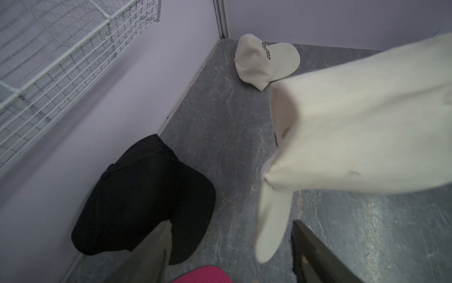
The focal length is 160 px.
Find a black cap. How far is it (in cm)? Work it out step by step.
Location: (148, 190)
Edge pixels: (97, 181), (201, 238)
Span in pixels = √((201 − 97)² + (238 − 181)²) = 119 px
Real span ≈ 21.1 cm
Distance from the camera = focal length × real span / span in pixels = 160 × 21.1 / 119 = 28.4 cm
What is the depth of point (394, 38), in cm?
49.4
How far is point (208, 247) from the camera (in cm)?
31.9
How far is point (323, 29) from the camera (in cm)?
54.7
